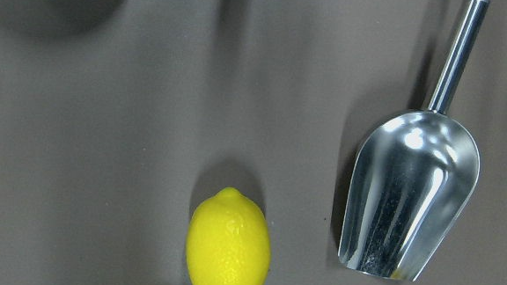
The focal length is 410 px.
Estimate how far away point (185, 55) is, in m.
0.348
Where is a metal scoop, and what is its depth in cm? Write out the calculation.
Pixel: (415, 171)
Endpoints: (394, 117), (478, 173)
Size in the image = sqrt((478 - 394)**2 + (173 - 117)**2) = 101 px
Physical size ~ 8.0 cm
Distance from the camera = focal length * physical size / size in the image = 410 * 8.0 / 101 = 32.5 cm
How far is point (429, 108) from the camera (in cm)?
31.8
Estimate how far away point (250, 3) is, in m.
0.353
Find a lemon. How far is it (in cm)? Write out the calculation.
Pixel: (228, 241)
Endpoints: (186, 250), (269, 250)
Size in the image = 269 - 186 = 83 px
Physical size ~ 6.2 cm
Distance from the camera = focal length * physical size / size in the image = 410 * 6.2 / 83 = 30.6 cm
